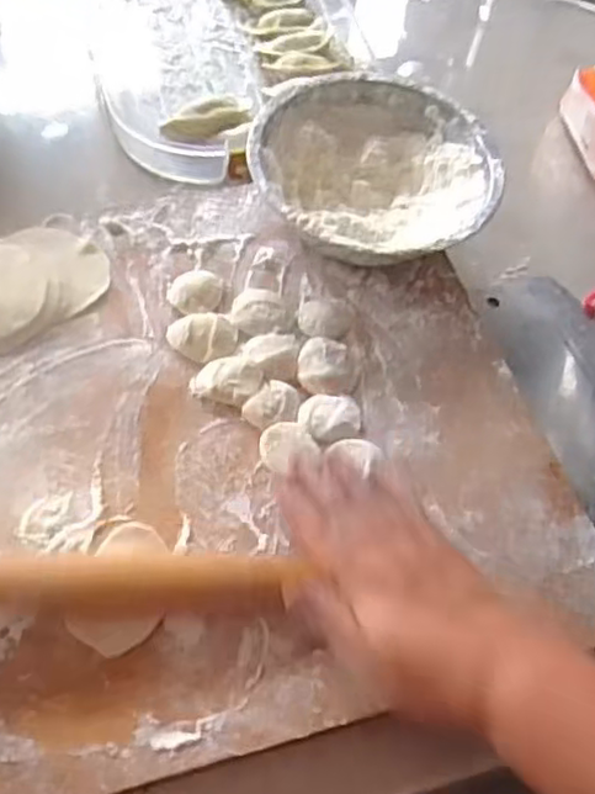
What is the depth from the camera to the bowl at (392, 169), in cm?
53.6
